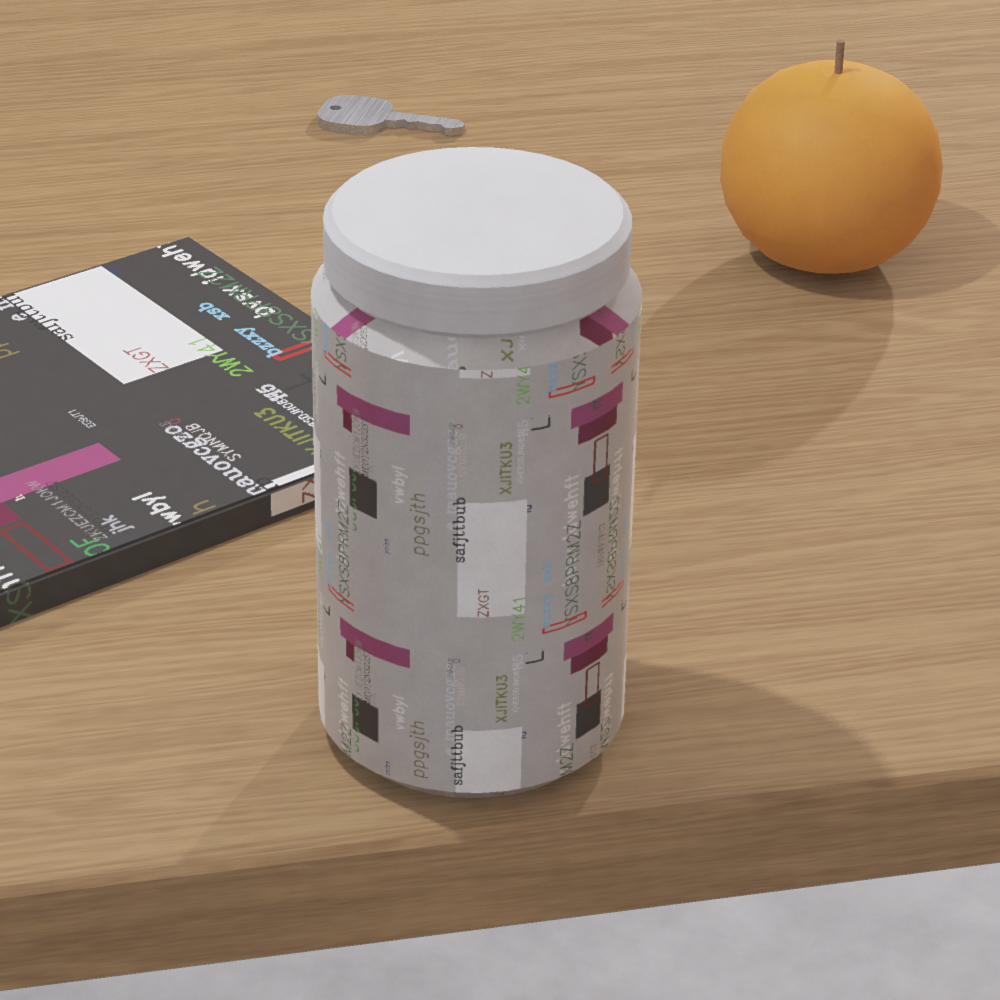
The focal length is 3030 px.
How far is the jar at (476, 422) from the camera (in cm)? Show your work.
True size ≈ 14.8 cm
Opposite edges: (476, 147), (476, 797)
Apparent size = 797 − 147 = 650 px
Distance from the camera = focal length × true size / apparent size = 3030 × 14.8 / 650 = 69.0 cm
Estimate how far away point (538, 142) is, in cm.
101.7
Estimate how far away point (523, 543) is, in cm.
66.5
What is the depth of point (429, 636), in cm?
67.7
